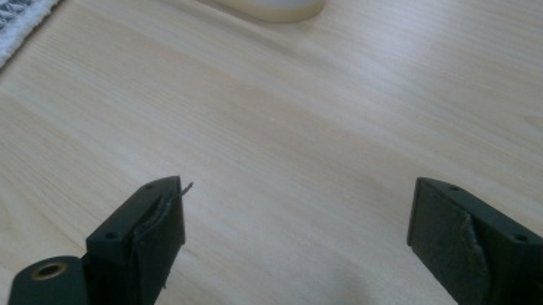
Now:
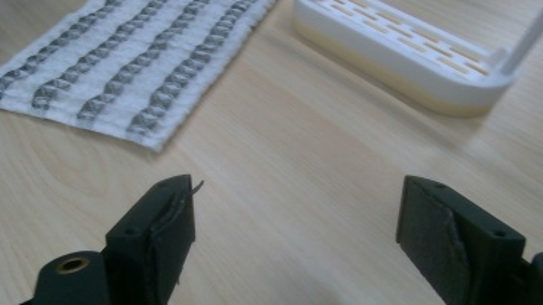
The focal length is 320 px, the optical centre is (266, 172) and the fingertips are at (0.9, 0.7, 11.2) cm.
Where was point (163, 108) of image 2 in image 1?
out of view
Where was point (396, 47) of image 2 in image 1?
out of view
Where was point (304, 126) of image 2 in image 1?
[135, 52]
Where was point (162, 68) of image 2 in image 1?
out of view
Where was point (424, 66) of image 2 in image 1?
out of view
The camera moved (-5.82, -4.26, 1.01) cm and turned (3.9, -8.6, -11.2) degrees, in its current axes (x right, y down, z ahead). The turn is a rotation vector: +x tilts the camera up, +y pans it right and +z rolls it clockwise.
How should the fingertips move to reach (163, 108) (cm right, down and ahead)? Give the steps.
Match in image 1: out of view, so can't triangulate
Depth by eye ≈ 20.1 cm
Right of the camera = (x − centre x) × depth ÷ focal length = (163 − 266) × 20.1 ÷ 320 = -6.5 cm
Down from the camera = (y − centre y) × depth ÷ focal length = (108 − 172) × 20.1 ÷ 320 = -4.0 cm
Offset = (right, down, depth) − fingertips = (-6.5, -4.0, 20.1) − (0.9, 0.7, 11.2) = (-7.4, -4.7, 8.9) cm
If I closed now, would that point be between the fingertips? no
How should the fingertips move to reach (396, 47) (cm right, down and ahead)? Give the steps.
Match in image 1: out of view, so can't triangulate
Depth by eye ≈ 20.5 cm
Right of the camera = (x − centre x) × depth ÷ focal length = (396 − 266) × 20.5 ÷ 320 = 8.3 cm
Down from the camera = (y − centre y) × depth ÷ focal length = (47 − 172) × 20.5 ÷ 320 = -8.0 cm
Offset = (right, down, depth) − fingertips = (8.3, -8.0, 20.5) − (0.9, 0.7, 11.2) = (7.4, -8.7, 9.3) cm
If I closed now, would that point be between the fingertips? no
